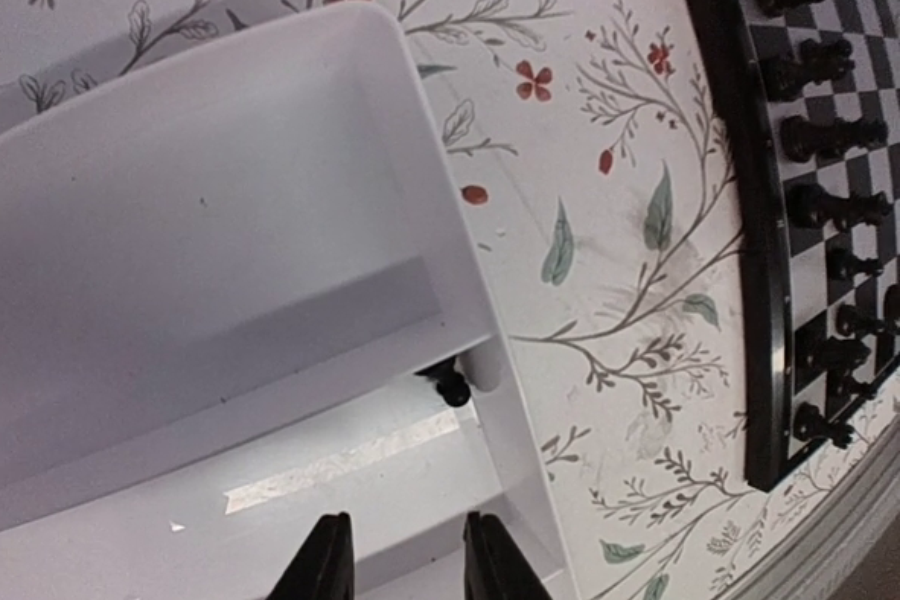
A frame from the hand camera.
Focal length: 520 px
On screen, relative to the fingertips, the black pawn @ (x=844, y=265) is higher.
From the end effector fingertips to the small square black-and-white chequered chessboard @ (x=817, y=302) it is 8.0 in.
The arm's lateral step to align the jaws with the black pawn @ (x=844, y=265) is 7.8 in to the right.
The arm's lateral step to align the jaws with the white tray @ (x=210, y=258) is 2.1 in to the left.
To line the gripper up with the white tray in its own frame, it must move 1.4 in up.
